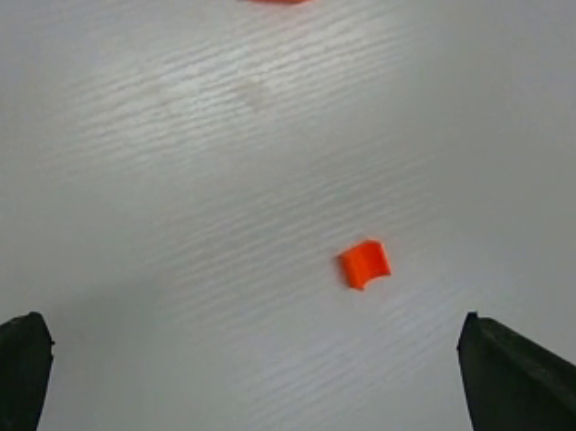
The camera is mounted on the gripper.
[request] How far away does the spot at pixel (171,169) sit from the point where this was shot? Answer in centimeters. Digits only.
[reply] 26.8
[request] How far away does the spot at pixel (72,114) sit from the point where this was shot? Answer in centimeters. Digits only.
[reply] 25.2
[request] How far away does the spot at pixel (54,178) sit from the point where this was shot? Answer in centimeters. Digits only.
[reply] 25.1
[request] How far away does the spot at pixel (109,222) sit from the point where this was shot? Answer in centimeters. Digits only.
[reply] 25.9
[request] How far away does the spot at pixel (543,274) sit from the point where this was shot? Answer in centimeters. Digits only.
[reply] 34.6
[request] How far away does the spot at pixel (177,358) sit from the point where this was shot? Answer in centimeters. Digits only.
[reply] 27.3
